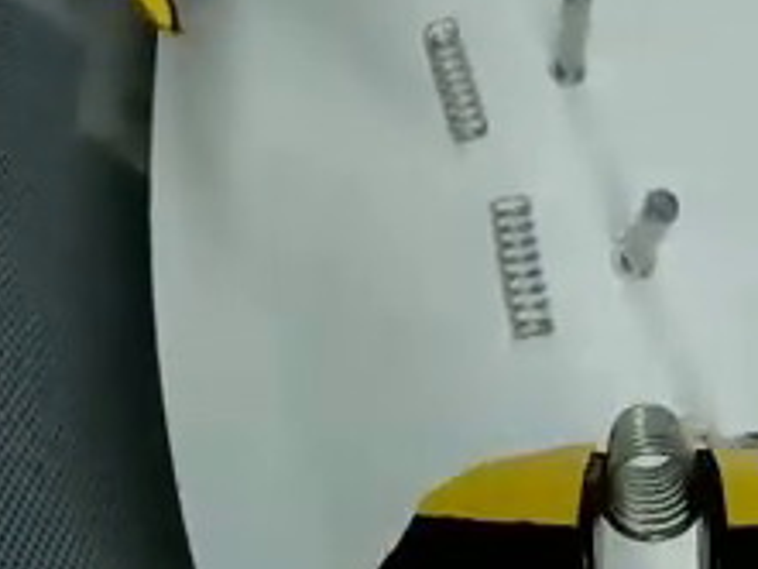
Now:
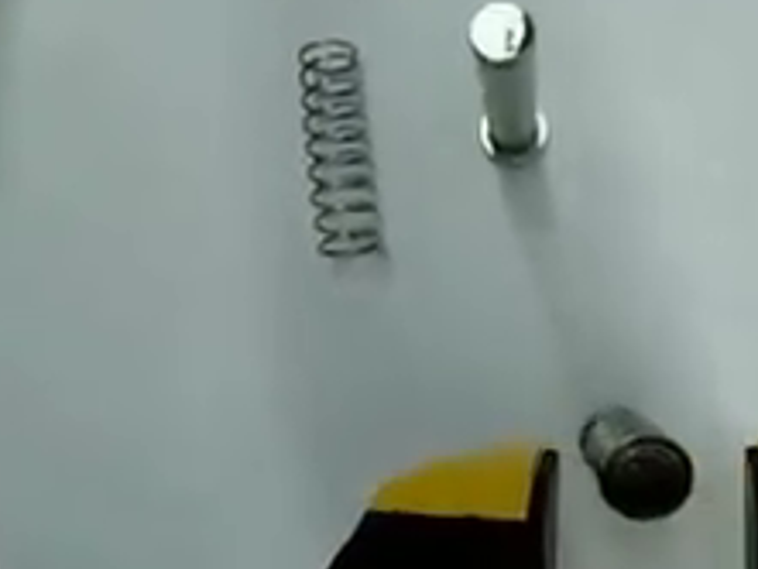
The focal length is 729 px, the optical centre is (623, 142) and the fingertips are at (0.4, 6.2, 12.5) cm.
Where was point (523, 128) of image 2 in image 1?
[648, 259]
